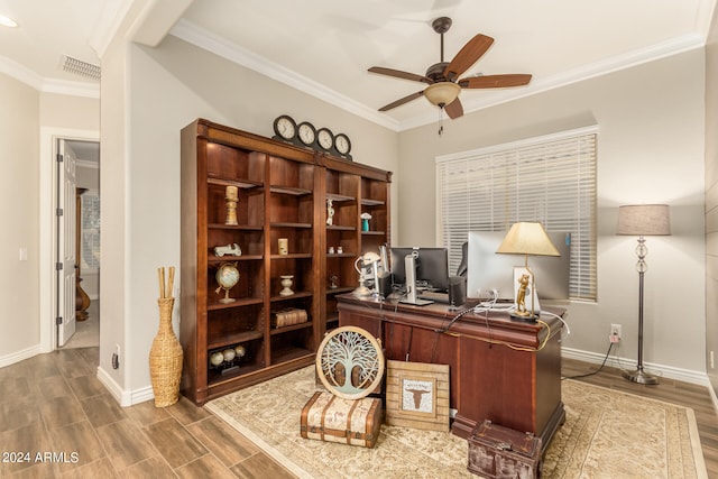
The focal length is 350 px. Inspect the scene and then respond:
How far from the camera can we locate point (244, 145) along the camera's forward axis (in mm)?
2854

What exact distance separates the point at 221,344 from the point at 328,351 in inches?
36.2

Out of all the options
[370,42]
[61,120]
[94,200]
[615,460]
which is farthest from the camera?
[94,200]

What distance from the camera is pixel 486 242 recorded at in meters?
2.24

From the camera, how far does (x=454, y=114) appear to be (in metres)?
3.06

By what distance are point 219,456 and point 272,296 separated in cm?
148

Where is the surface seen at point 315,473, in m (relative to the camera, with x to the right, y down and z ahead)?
(-0.23, 1.22, 1.80)

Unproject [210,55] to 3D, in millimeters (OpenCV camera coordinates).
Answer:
(-1309, -1620, 3041)

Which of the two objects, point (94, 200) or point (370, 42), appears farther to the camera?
point (94, 200)

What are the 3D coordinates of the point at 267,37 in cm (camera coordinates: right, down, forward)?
(-80, -177, 303)

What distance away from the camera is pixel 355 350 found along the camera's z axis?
236cm

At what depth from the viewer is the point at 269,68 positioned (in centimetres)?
348

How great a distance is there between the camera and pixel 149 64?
8.70ft

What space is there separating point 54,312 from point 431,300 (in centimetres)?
404

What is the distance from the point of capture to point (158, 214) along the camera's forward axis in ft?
8.82

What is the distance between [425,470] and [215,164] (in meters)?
2.70

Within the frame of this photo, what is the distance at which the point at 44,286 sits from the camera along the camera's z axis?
371 cm

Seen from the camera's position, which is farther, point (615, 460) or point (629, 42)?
point (629, 42)

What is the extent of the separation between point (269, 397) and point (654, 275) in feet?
11.6

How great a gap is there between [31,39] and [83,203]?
4873 mm

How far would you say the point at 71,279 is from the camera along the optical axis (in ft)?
14.2

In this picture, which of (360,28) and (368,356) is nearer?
(368,356)

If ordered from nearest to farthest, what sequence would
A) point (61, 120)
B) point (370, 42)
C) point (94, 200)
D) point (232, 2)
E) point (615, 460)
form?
point (615, 460)
point (232, 2)
point (370, 42)
point (61, 120)
point (94, 200)
